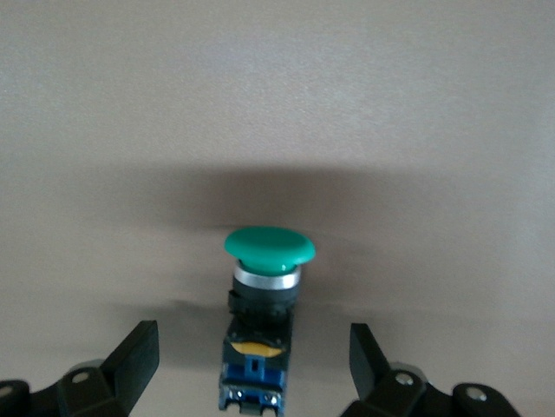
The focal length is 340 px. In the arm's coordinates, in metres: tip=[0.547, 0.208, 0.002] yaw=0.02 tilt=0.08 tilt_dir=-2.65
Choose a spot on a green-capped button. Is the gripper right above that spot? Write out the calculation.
Green-capped button: pixel (263, 305)
Going straight down, the gripper lands at: (257, 332)
Offset right in the picture ≈ 0.006 m
Offset up in the picture ≈ 0.025 m
Picture right, in the arm's axes = (cos(yaw), sin(yaw)) = (cos(0.02), sin(0.02)) = (1.000, 0.020)
Picture up, in the arm's axes = (-sin(yaw), cos(yaw)) = (-0.020, 1.000)
Move = offset right × picture right + offset up × picture up = 0.006 × (1.000, 0.020) + 0.025 × (-0.020, 1.000) = (0.005, 0.025) m
New position = tip + move = (0.547, 0.208) + (0.005, 0.025) = (0.552, 0.233) m
Length of the move = √(0.005² + 0.025²) = 0.025 m
Lined up (within 0.02 m)? 0.025 ≥ 0.02, so no
